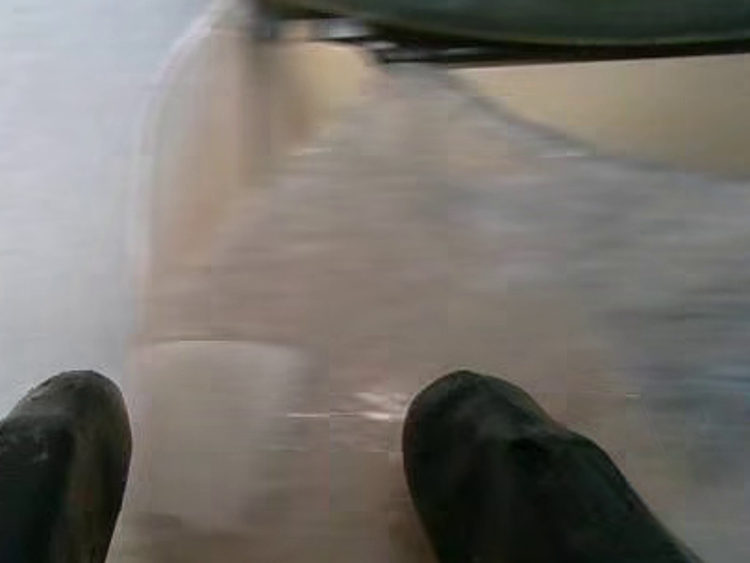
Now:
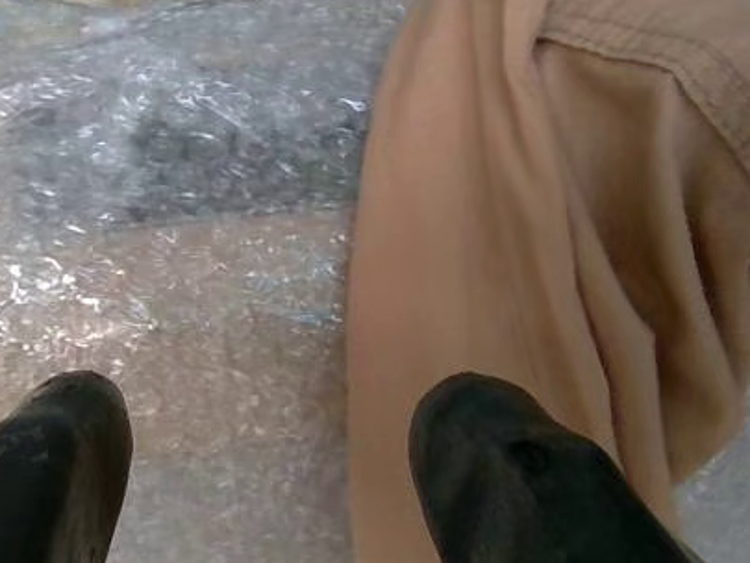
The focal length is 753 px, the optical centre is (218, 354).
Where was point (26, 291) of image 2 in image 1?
out of view
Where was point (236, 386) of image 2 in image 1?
out of view
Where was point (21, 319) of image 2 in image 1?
out of view
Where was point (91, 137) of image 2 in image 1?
out of view
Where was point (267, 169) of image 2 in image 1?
out of view
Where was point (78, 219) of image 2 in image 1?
out of view
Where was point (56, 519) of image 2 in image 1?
on the gripper
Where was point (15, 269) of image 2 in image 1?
out of view
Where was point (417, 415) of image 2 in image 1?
on the gripper
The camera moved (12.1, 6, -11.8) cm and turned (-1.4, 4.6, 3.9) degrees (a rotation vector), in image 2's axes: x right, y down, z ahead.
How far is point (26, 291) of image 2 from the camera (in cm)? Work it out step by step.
Match in image 1: out of view, so can't triangulate
Estimated depth: about 19.1 cm
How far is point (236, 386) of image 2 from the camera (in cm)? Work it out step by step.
Match in image 1: out of view, so can't triangulate
Estimated depth: about 19.9 cm
